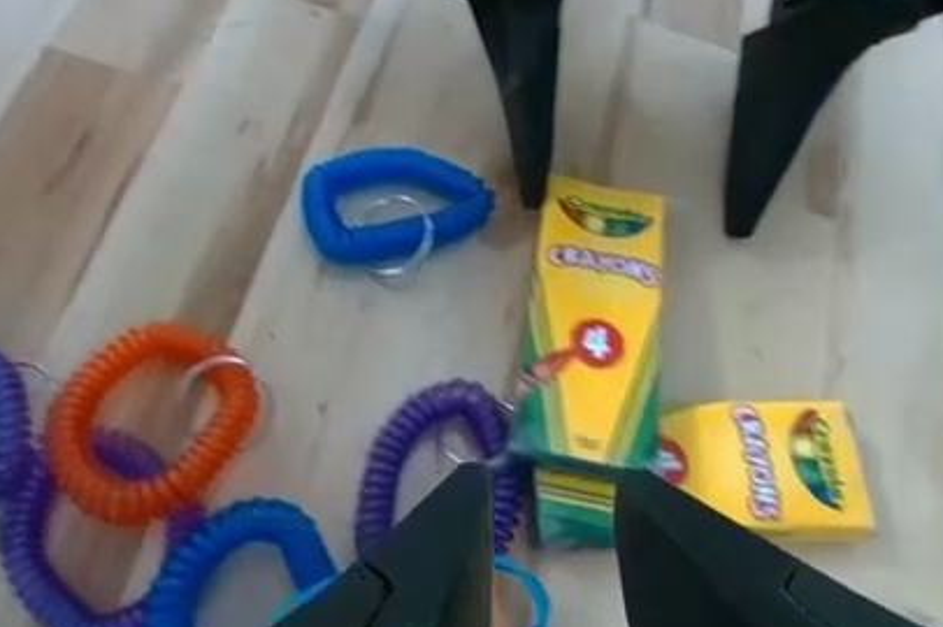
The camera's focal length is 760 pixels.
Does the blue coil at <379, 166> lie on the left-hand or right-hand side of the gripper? left
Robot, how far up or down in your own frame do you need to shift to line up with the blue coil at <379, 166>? 3.8cm up
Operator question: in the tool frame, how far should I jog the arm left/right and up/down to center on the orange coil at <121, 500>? 9.2cm left, 2.9cm down
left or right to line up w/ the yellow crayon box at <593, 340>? right
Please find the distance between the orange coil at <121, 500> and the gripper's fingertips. 11.0cm
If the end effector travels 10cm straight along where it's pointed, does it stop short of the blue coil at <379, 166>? yes
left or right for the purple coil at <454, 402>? left
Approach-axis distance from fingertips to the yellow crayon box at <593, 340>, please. 9.9cm
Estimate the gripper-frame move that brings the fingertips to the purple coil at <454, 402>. 1.8cm left, 2.1cm down, 9.4cm forward
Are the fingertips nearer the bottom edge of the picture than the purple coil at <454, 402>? yes
